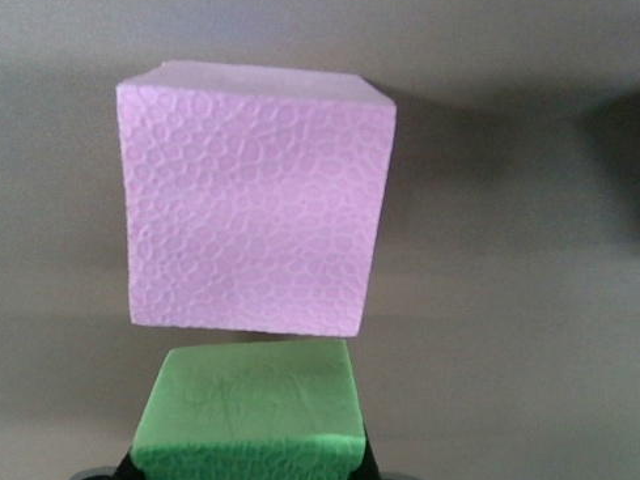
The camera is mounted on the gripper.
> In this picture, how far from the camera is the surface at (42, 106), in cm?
16.0 centimetres
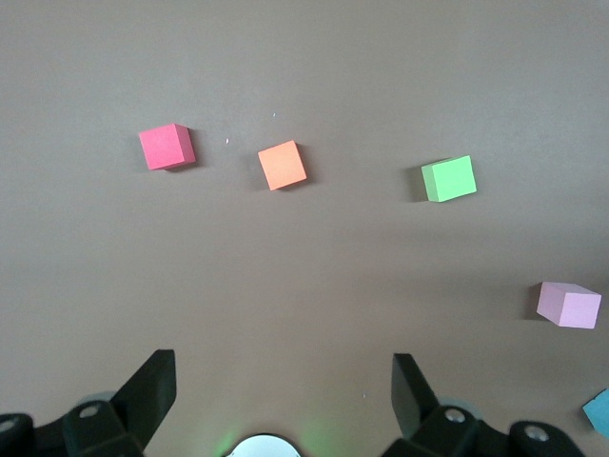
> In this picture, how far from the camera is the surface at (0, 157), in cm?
63.8 centimetres
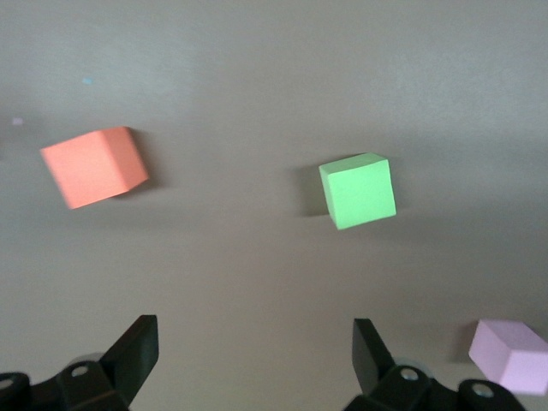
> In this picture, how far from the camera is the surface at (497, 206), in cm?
39.8 centimetres
